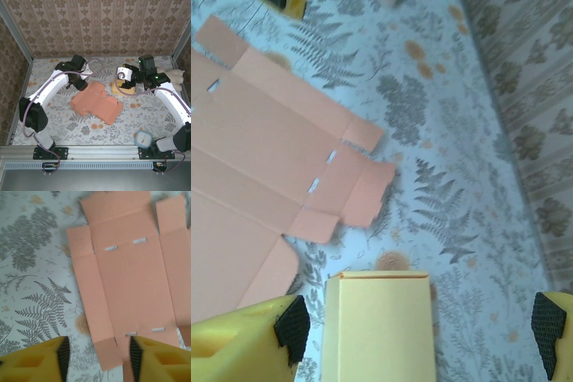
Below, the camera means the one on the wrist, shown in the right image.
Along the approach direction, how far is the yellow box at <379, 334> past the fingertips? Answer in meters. Approximately 0.144 m.
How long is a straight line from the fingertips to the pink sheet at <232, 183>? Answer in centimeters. Around 29.6 cm to the pink sheet at <232, 183>.
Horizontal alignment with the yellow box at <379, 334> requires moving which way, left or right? Left, I think.
